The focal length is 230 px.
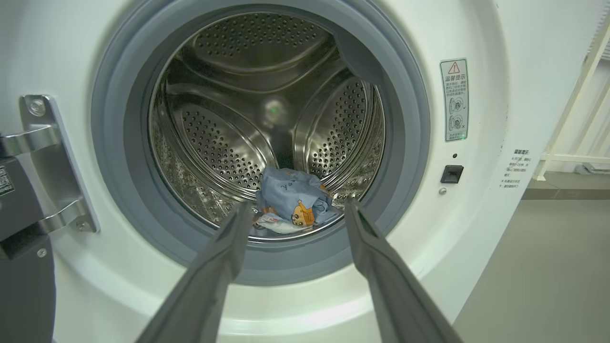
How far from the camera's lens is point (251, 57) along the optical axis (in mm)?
445

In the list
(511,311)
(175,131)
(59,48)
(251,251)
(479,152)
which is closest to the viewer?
(59,48)

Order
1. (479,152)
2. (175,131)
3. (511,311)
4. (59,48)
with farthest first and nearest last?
(511,311)
(175,131)
(479,152)
(59,48)

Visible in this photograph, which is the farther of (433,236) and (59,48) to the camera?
(433,236)

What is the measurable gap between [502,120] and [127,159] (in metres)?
0.351

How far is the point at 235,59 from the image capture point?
0.446 meters

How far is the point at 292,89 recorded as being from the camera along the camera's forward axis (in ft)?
1.620

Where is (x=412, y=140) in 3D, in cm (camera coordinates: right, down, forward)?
(10.7, -2.6, 22.7)

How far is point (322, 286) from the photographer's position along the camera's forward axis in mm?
302

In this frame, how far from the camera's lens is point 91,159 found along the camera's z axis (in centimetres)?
19.7

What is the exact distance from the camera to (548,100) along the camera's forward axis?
8.23 inches

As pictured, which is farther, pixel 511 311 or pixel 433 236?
pixel 511 311

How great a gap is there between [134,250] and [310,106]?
15.83 inches

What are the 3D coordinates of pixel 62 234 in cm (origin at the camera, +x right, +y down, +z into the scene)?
(-23.7, 6.6, 21.6)

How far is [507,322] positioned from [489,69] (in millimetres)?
704

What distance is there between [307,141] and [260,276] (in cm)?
33.2

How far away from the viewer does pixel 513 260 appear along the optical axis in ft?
2.506

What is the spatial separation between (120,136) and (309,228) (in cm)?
26.8

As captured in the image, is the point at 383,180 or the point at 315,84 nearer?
the point at 383,180

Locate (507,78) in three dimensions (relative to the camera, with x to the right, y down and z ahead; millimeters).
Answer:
(179, -78, 197)

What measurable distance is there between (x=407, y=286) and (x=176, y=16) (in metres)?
0.211

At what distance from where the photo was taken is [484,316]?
57.7 cm

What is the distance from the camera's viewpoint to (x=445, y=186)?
0.256m
